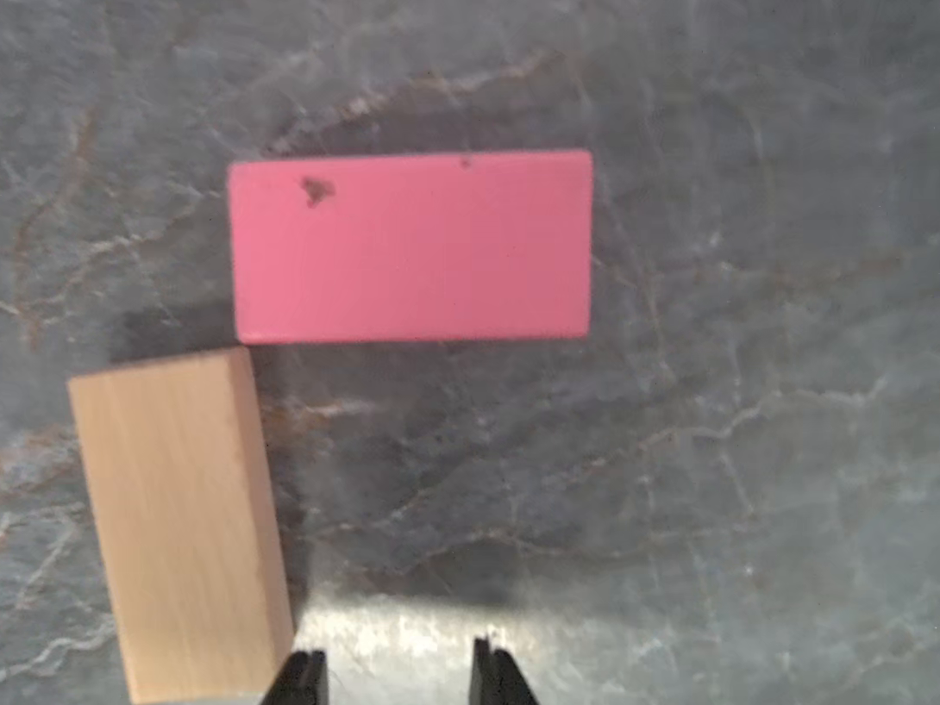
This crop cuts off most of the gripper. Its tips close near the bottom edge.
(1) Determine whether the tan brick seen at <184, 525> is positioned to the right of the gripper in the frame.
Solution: no
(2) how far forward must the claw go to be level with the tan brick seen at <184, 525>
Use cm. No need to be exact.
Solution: 2 cm
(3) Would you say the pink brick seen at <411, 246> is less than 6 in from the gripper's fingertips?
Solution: yes
